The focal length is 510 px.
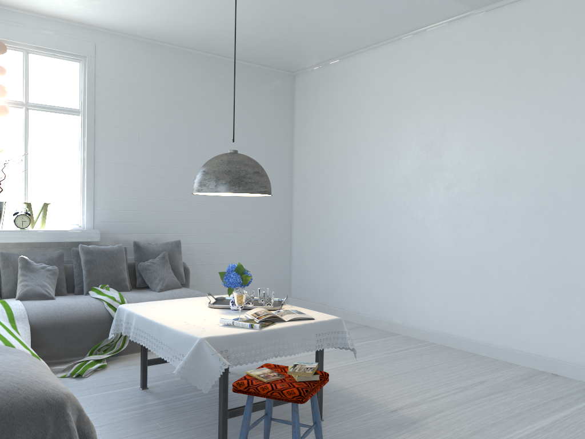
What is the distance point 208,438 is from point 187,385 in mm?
1051

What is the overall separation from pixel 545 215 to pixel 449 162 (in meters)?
1.24

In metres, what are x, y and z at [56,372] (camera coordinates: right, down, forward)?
(-2.11, 1.28, 4.53)

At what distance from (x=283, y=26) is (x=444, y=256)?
3.29 m

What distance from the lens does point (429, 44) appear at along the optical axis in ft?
19.4

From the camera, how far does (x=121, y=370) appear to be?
4.62m

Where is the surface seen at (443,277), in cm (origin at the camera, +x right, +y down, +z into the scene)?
(172, 56, 578)

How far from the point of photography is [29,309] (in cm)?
476

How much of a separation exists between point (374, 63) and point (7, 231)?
4.82 meters

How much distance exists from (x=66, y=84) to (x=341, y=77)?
11.7ft

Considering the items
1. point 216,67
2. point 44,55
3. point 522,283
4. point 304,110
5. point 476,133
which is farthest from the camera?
point 304,110

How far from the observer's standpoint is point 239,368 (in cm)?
473

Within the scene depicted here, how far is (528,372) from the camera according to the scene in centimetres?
477

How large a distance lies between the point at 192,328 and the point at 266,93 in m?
5.22

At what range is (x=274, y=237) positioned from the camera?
25.9ft

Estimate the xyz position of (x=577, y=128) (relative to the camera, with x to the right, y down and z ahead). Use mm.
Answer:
(2602, -915, 4618)

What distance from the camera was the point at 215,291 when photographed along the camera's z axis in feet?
23.9

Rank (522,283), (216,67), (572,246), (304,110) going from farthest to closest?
(304,110) → (216,67) → (522,283) → (572,246)

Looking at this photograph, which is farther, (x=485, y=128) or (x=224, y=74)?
(x=224, y=74)

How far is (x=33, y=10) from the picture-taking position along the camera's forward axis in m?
5.68

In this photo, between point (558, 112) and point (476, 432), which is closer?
point (476, 432)

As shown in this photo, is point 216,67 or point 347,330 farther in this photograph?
point 216,67

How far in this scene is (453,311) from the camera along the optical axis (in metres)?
5.68
